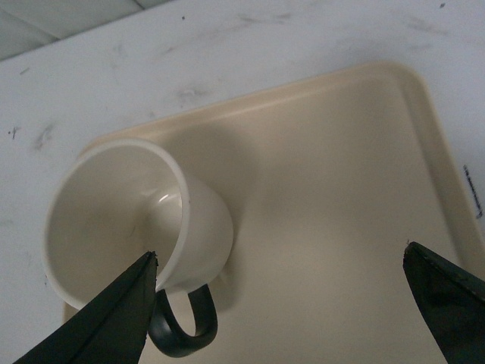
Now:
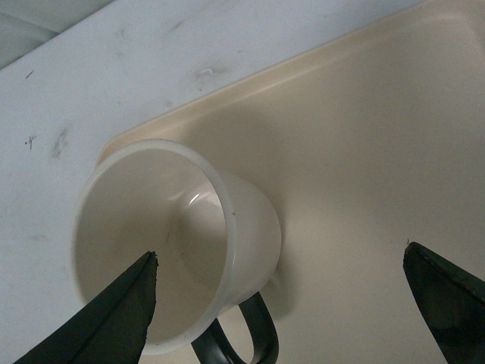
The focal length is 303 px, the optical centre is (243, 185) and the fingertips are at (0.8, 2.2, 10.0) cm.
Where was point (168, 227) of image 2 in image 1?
[136, 220]
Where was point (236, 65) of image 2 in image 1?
[215, 90]
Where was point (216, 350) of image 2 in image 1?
[162, 319]
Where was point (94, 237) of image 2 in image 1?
[67, 218]
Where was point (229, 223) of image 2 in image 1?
[184, 211]
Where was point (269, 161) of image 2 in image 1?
[232, 173]
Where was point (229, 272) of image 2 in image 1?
[177, 254]
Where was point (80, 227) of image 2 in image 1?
[56, 205]
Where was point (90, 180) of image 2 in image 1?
[71, 168]
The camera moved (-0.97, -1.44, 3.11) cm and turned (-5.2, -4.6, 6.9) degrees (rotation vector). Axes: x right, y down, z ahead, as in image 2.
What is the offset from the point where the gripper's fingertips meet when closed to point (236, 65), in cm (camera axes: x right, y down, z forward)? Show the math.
Same point in image 1: (215, 90)
Lens distortion: small
With the camera's turn undone = (215, 90) rotated by (5.2, 4.6, -6.9) degrees = (226, 62)
Shift in x = 226 − 236 = -10 px
Pixels from centre = 226 − 243 = -17 px
Depth = (focal length × move right − pixels from centre × move ahead) / shift = (303 × (-0.97) − (-17) × 3.11) / (-10) = (-293.91 − (-52.87)) / (-10) = -241.04 / (-10) = 24.1 cm
Right of the camera = (x − centre x) × depth / focal length = (236 − 243) × 24.1 / 303 = -0.6 cm
Down from the camera = (y − centre y) × depth / focal length = (65 − 185) × 24.1 / 303 = -9.5 cm
From the fingertips = (right, down, depth) − fingertips = (-0.6, -9.5, 24.1) − (0.8, 2.2, 10.0) = (-1.4, -11.7, 14.1) cm
Between the fingers? no
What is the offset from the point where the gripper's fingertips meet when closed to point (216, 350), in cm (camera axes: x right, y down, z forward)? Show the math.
Same point in image 1: (162, 319)
Lens distortion: small
With the camera's turn undone = (162, 319) rotated by (5.2, 4.6, -6.9) degrees = (204, 292)
Shift in y = 292 − 350 = -58 px
Pixels from centre = 292 − 185 = 107 px
Depth = (focal length × move down − pixels from centre × move ahead) / shift = (303 × (-1.44) − 107 × 3.11) / (-58) = (-436.32 − 332.77) / (-58) = -769.09 / (-58) = 13.3 cm
Right of the camera = (x − centre x) × depth / focal length = (216 − 243) × 13.3 / 303 = -1.2 cm
Down from the camera = (y − centre y) × depth / focal length = (350 − 185) × 13.3 / 303 = 7.2 cm
From the fingertips = (right, down, depth) − fingertips = (-1.2, 7.2, 13.3) − (0.8, 2.2, 10.0) = (-2.0, 5.0, 3.3) cm
Between the fingers? no
